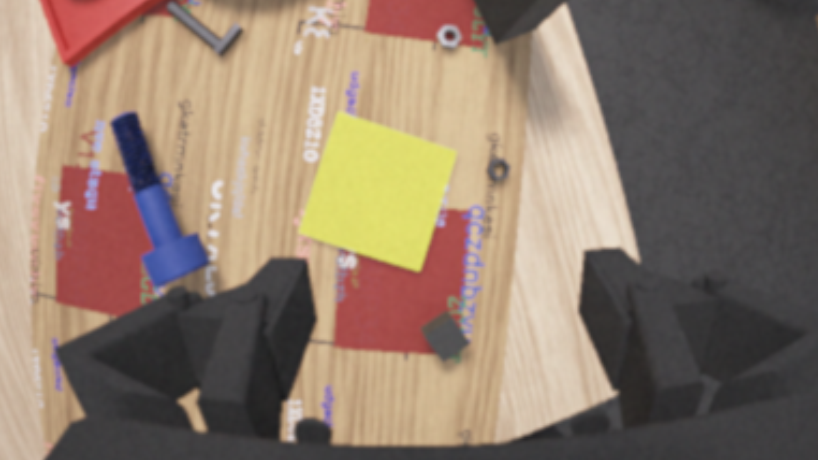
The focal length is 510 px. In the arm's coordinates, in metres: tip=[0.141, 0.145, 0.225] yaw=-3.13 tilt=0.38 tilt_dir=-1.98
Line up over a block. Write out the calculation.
Block: at (445, 336)
Spot straight below the gripper: (392, 230)
Offset right in the image ~ 0.026 m
Offset up in the image ~ -0.061 m
Image right, in the arm's axes = (cos(yaw), sin(yaw)) = (cos(-3.13), sin(-3.13)) = (-1.000, -0.012)
Image up, in the arm's axes = (-sin(yaw), cos(yaw)) = (0.012, -1.000)
Move = offset right * image right + offset up * image up = 0.026 * (-1.000, -0.012) + (-0.061) * (0.012, -1.000) = (-0.027, 0.061) m
New position = tip + move = (0.141, 0.145) + (-0.027, 0.061) = (0.114, 0.206) m
Distance to move = sqrt((-0.027)**2 + 0.061**2) = 0.067 m
Lined up to begin with (within 0.02 m)? 0.067 >= 0.02, so no
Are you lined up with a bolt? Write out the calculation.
Bolt: at (155, 207)
Spot straight below the gripper: (392, 230)
Offset right in the image ~ -0.137 m
Offset up in the image ~ 0.017 m
Image right, in the arm's axes = (cos(yaw), sin(yaw)) = (cos(-3.13), sin(-3.13)) = (-1.000, -0.012)
Image up, in the arm's axes = (-sin(yaw), cos(yaw)) = (0.012, -1.000)
Move = offset right * image right + offset up * image up = -0.137 * (-1.000, -0.012) + 0.017 * (0.012, -1.000) = (0.137, -0.015) m
New position = tip + move = (0.141, 0.145) + (0.137, -0.015) = (0.278, 0.130) m
Distance to move = sqrt(0.137**2 + (-0.015)**2) = 0.138 m
Lined up (within 0.02 m)? 0.138 >= 0.02, so no
